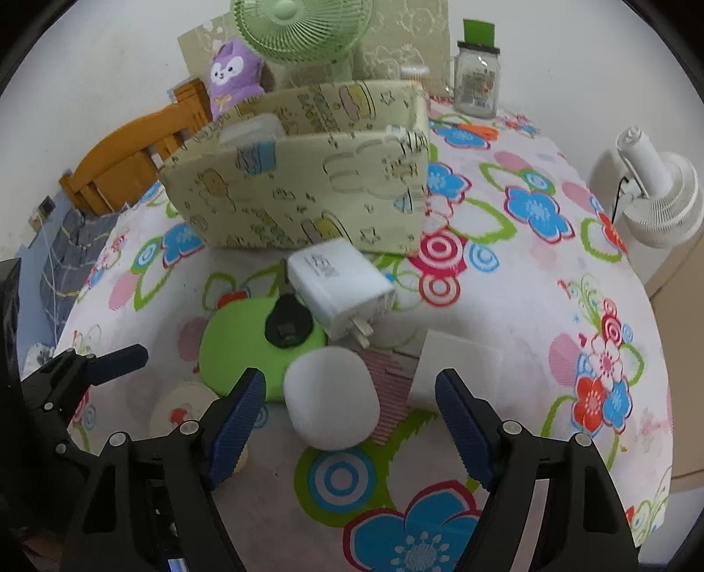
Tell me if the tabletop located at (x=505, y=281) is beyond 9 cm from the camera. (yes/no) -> Yes.
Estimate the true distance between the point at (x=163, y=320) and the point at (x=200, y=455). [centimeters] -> 18.3
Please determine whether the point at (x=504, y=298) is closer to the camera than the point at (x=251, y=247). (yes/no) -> Yes.
